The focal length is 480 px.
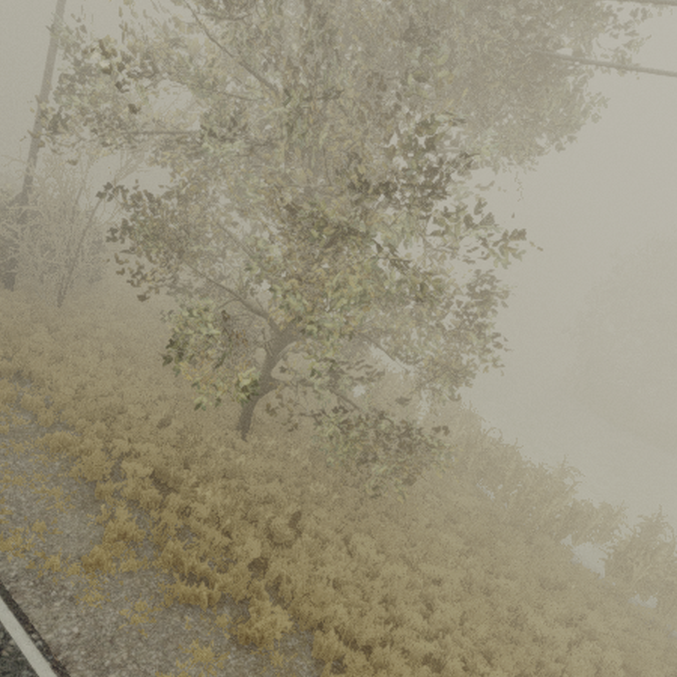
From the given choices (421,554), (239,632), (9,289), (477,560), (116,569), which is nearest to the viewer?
(239,632)

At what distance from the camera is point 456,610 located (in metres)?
9.35

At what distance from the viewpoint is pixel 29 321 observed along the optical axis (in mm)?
16100

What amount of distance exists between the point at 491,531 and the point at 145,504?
9.60 m

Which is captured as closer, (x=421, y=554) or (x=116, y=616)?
(x=116, y=616)

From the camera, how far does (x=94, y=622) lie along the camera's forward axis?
677 centimetres

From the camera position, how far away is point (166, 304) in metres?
22.6

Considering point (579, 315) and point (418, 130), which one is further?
point (579, 315)

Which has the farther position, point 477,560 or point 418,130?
point 477,560

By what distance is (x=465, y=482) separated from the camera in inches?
593

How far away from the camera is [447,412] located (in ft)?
68.9

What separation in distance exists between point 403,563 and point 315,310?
6.91 m

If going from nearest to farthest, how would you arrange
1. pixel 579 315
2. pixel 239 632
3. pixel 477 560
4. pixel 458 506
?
pixel 239 632 → pixel 477 560 → pixel 458 506 → pixel 579 315

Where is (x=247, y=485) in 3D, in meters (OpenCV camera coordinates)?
(-2.22, 3.61, 11.34)

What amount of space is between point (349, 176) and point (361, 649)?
26.4ft

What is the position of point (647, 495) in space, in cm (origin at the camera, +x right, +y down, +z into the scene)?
(1511, 779, 2297)

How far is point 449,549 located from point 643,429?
30362mm

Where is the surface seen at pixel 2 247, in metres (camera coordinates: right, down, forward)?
(-12.38, -3.23, 18.05)

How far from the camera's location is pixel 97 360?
14.6 meters

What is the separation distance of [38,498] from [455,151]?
11726 mm
